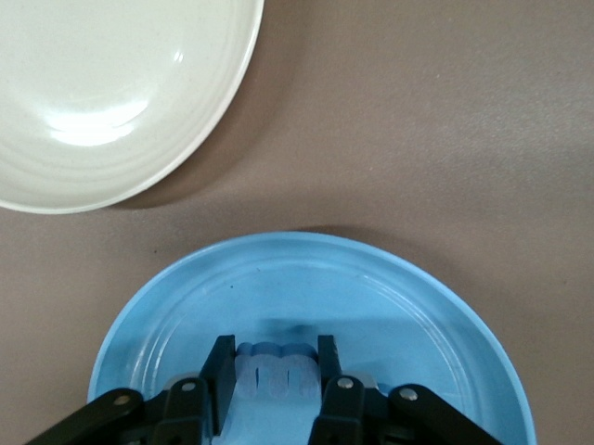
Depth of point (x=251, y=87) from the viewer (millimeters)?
Estimated at 168 mm.
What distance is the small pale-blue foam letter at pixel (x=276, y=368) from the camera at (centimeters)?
The camera is 14.7 cm from the small pale-blue foam letter at pixel (x=276, y=368).
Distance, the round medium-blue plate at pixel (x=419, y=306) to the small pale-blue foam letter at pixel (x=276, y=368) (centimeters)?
The distance is about 6.8 cm.
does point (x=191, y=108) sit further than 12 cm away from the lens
Yes
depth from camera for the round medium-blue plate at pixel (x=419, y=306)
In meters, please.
Close to 0.159 m.
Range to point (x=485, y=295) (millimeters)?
I'd estimate 165 mm.
